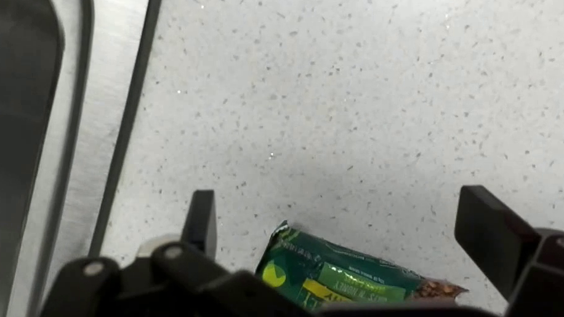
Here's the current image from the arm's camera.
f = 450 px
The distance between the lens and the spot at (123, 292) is 4.1 inches.
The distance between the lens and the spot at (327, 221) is 11.0 inches.
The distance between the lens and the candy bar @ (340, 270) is 10.3 inches.
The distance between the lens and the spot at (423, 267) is 11.4 inches.
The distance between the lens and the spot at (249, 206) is 10.9 inches.
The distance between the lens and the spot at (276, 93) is 10.2 inches.
